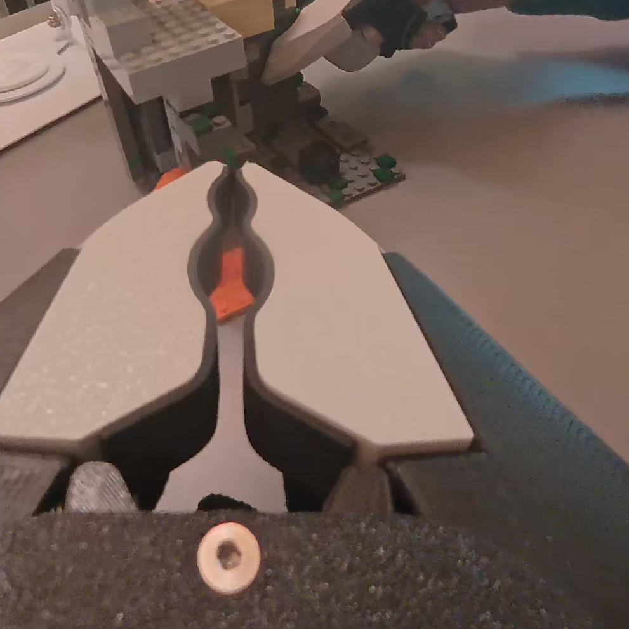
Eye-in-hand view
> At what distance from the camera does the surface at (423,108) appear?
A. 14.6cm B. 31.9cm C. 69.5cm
B
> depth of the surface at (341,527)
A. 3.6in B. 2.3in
B
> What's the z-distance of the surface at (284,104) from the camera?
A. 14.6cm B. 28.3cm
B
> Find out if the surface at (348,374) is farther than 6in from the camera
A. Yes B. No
B
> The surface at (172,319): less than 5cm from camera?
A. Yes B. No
B
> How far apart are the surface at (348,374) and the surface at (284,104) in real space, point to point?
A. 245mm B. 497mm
A
